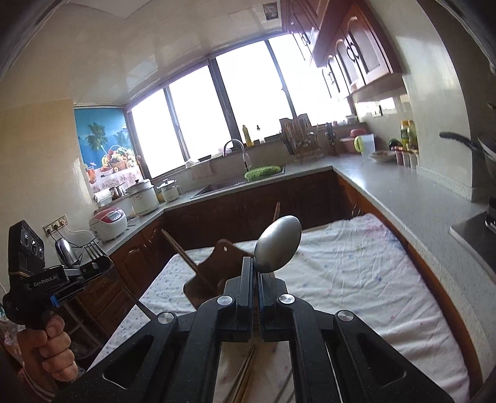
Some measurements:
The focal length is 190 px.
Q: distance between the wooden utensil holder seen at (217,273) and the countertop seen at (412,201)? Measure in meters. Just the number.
0.560
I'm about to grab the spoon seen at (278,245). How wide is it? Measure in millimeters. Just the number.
21
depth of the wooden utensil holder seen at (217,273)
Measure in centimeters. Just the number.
31.6
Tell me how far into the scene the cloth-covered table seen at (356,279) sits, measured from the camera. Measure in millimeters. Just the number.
334
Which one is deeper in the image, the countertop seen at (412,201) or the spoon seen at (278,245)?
countertop
